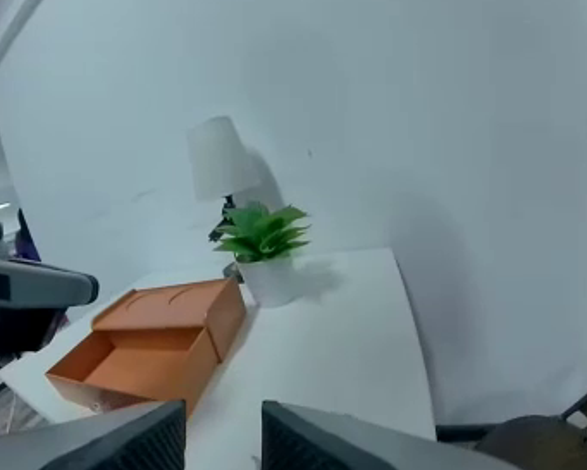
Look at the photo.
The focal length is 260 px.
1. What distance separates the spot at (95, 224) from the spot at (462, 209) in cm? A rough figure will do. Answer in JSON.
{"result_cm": 125}
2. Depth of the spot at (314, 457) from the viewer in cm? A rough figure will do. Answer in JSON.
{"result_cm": 7}
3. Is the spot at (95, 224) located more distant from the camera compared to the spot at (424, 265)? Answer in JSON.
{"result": true}
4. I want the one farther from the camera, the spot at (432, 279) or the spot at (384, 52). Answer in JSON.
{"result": "spot at (432, 279)"}
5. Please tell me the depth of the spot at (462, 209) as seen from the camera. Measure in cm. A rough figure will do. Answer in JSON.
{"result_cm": 61}
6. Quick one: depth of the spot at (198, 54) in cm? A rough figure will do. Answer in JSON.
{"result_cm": 63}
